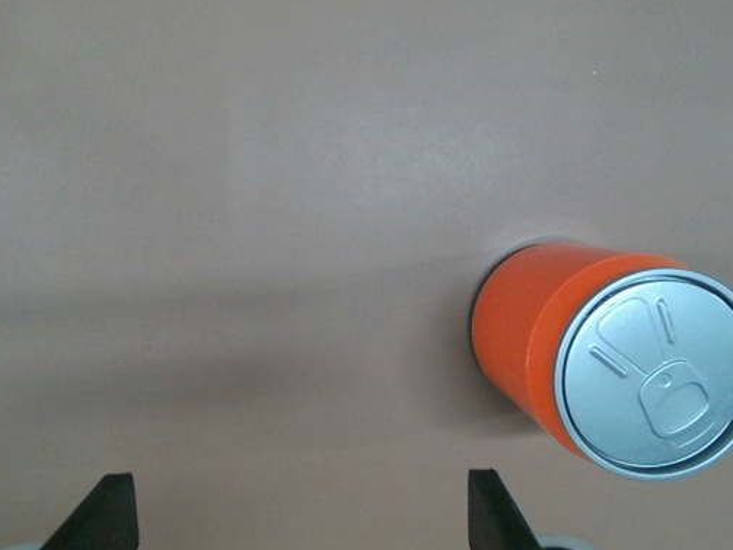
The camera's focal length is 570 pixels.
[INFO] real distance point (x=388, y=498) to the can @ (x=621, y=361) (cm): 33
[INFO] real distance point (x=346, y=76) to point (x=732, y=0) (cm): 42
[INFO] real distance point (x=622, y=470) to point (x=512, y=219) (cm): 28
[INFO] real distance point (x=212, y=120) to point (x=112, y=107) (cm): 10
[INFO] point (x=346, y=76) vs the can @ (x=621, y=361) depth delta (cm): 15
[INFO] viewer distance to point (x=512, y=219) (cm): 62
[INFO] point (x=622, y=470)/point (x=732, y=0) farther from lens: point (x=732, y=0)
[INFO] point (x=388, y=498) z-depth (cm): 64
